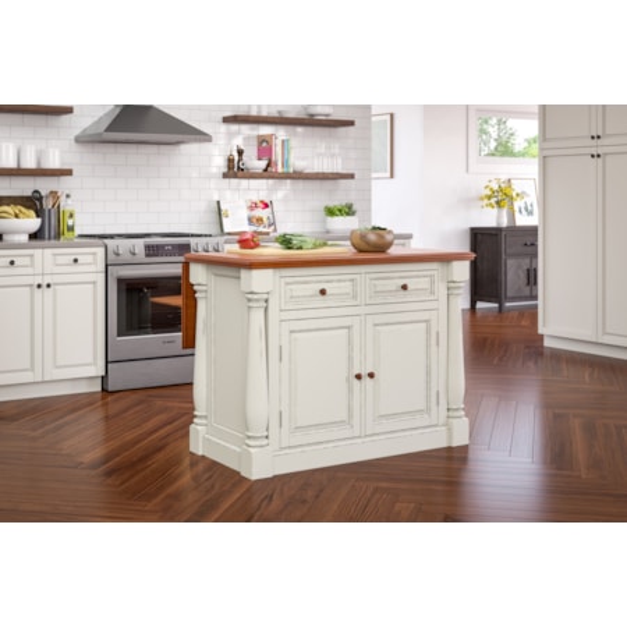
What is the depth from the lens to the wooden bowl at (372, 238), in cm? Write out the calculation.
Edge pixels: (349, 239), (394, 239)
Actual span across the view ≈ 21.5 cm
Span in the image = 394 − 349 = 45 px
Focal length ≈ 1070 px
Distance = focal length × actual span ÷ span in the image = 1070 × 21.5 ÷ 45 = 511.2 cm
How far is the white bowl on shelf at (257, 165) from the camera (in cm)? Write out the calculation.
Edge pixels: (243, 162), (267, 163)
Actual span across the view ≈ 18.0 cm
Span in the image = √((267 − 243)² + (163 − 162)²) = 24 px
Distance = focal length × actual span ÷ span in the image = 1070 × 18.0 ÷ 24 = 802.5 cm
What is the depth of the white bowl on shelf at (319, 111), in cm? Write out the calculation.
Edge pixels: (305, 111), (333, 111)
Actual span across the view ≈ 22.2 cm
Span in the image = 333 − 305 = 28 px
Distance = focal length × actual span ÷ span in the image = 1070 × 22.2 ÷ 28 = 848.4 cm
